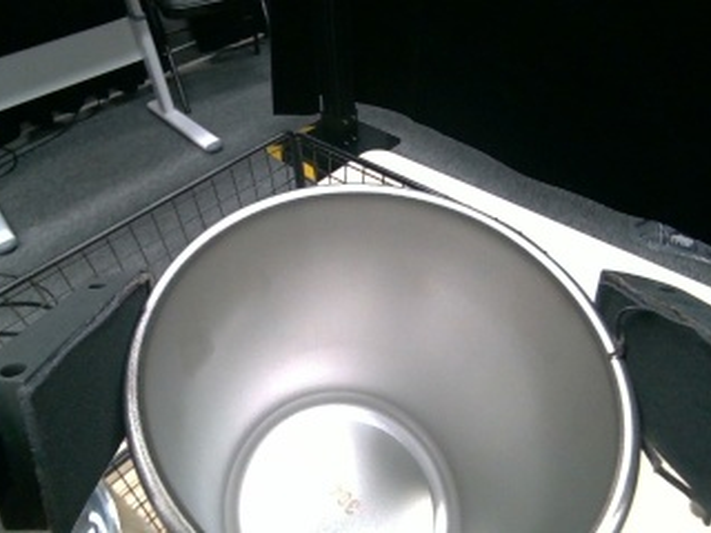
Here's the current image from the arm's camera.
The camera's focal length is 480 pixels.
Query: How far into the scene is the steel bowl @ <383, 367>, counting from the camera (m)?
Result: 0.12
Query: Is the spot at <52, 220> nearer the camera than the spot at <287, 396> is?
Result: No
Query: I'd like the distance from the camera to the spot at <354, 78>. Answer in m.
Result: 1.63
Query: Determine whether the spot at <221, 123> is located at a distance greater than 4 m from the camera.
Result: No
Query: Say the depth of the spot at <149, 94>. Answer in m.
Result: 2.14
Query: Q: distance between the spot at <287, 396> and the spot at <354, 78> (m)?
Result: 1.65
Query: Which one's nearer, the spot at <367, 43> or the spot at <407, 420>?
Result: spot at <407, 420>
